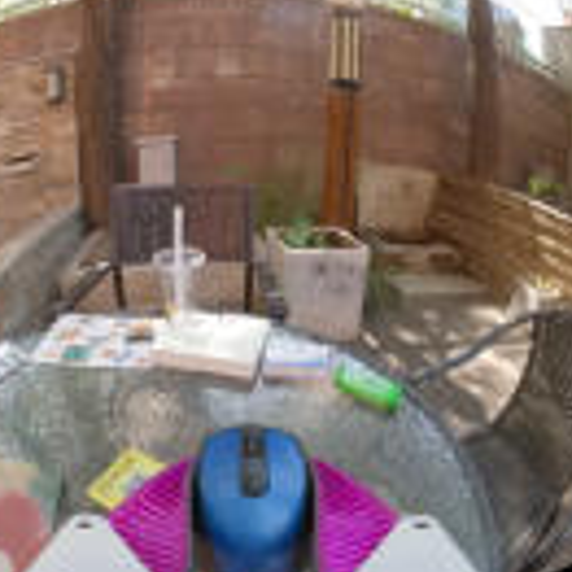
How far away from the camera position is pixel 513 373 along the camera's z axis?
73.35 inches

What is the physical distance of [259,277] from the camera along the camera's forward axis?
3.629 ft

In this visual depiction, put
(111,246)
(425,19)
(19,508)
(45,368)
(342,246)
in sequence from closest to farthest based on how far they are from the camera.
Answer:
(19,508) < (45,368) < (111,246) < (342,246) < (425,19)

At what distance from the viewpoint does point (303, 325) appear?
192.3 centimetres

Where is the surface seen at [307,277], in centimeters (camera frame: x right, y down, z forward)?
(10.3, -4.3, 178.8)

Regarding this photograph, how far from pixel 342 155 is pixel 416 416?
6.405 ft

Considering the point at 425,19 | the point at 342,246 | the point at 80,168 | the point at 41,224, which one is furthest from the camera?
the point at 425,19

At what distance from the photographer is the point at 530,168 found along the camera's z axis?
3803mm

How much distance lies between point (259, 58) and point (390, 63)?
49.25 inches

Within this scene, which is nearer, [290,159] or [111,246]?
[111,246]

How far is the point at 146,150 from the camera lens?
2.870 metres

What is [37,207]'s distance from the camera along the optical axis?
273.6 cm

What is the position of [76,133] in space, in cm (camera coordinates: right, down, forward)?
(-166.4, -130.2, 260.6)

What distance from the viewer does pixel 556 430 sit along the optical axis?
2.499 ft

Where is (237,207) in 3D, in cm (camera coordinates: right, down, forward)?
(-15.4, -26.1, 123.8)

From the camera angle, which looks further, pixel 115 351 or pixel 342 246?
pixel 342 246

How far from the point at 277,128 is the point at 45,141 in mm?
2007

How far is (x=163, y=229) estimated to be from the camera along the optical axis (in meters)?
1.217

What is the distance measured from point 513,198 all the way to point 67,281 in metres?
3.153

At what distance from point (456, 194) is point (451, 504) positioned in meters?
3.411

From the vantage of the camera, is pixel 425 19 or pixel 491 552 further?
pixel 425 19

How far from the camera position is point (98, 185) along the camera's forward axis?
9.008 ft

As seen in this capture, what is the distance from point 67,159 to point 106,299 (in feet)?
4.901
